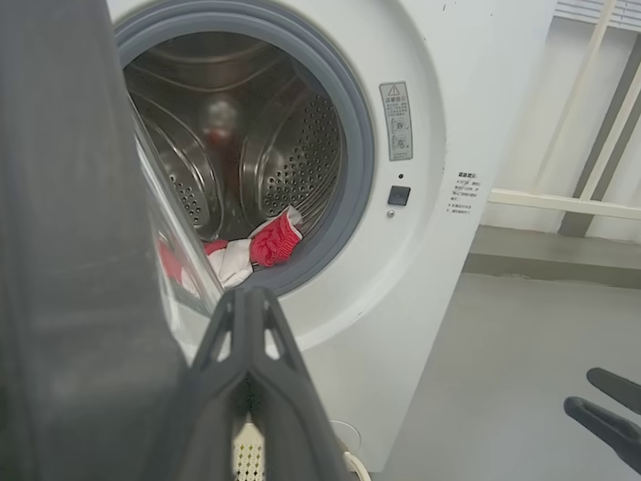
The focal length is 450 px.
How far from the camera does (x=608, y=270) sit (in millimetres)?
1616

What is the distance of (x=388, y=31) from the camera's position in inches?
17.42

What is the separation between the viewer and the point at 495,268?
5.098 ft

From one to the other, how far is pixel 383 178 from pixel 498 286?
3.618 ft

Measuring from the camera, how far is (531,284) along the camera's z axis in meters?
1.533

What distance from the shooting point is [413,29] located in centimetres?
43.5

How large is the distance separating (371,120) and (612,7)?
4.353 ft

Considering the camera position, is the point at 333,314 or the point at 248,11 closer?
the point at 248,11

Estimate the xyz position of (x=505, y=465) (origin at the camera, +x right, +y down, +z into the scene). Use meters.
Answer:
(0.323, 0.397, 0.813)

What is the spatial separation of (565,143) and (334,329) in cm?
142.5

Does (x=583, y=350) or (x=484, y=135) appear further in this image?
(x=583, y=350)

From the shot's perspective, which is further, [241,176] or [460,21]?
[241,176]

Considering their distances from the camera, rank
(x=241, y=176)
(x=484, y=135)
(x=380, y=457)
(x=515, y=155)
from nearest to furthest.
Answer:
(x=484, y=135), (x=380, y=457), (x=241, y=176), (x=515, y=155)

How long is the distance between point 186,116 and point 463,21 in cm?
50.7

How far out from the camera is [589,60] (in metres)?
1.479

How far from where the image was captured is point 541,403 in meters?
0.997

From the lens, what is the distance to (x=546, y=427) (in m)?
0.931

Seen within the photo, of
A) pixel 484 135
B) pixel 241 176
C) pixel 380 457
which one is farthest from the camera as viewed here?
pixel 241 176

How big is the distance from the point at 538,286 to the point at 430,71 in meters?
1.262

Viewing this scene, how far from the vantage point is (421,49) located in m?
0.447

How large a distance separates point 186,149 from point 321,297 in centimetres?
42.3

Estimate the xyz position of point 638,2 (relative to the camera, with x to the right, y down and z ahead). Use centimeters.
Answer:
(91.9, -69.1, 143.1)

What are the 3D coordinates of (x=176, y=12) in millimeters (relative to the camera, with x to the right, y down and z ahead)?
(-130, -209, 400)
